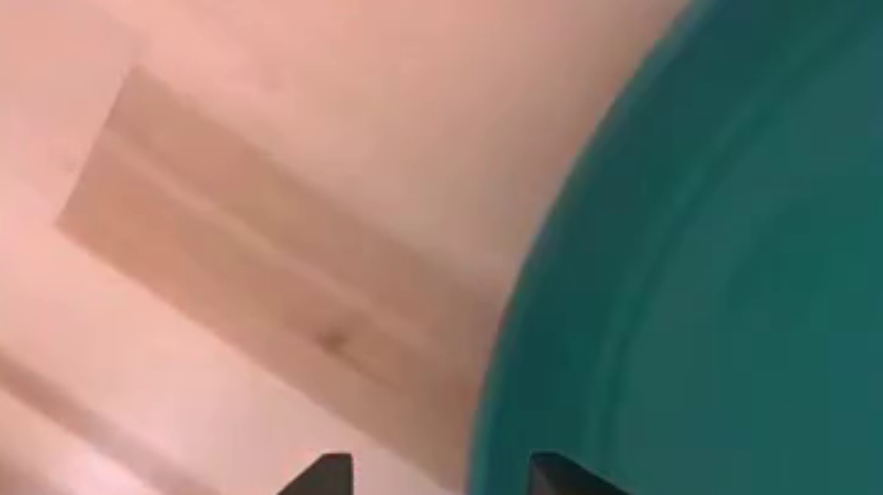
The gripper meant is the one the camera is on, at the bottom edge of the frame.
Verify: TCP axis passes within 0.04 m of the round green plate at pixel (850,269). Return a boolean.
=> False
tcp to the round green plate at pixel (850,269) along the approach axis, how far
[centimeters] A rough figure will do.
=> 3
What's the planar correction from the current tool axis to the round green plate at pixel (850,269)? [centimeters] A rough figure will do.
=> 7 right and 2 up
